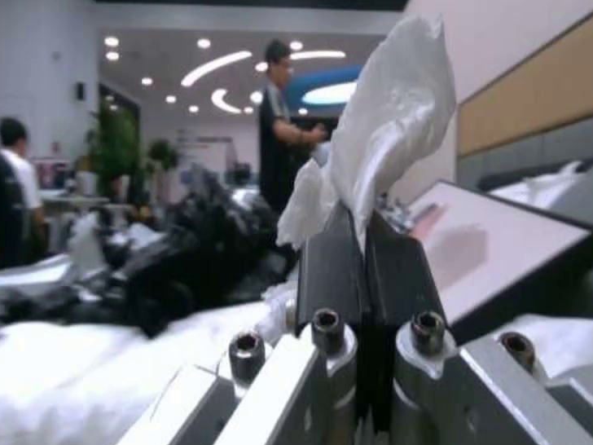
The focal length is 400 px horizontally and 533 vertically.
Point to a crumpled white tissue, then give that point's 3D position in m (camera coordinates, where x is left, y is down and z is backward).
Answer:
(382, 121), at (-0.031, -0.027, -0.140)

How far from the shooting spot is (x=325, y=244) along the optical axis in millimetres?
125

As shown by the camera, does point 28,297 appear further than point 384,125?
Yes

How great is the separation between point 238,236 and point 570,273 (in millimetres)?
724

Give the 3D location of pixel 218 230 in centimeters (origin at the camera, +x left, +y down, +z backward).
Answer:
(19.7, 1.5, -100.8)

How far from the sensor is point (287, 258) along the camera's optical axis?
971 millimetres

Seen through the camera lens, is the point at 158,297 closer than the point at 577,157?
Yes

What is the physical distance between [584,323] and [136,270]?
692 millimetres

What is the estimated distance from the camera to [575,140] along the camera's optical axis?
0.998m

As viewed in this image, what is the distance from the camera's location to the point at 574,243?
0.472 m

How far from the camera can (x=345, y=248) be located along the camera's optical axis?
123 mm

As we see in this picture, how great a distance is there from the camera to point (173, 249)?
774mm

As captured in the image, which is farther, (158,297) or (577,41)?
(577,41)

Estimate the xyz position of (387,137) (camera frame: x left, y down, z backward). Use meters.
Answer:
(-0.032, -0.022, -0.135)

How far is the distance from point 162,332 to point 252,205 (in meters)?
0.445

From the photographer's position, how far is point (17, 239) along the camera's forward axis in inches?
60.34

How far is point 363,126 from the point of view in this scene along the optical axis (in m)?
0.141

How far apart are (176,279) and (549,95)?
3.648ft
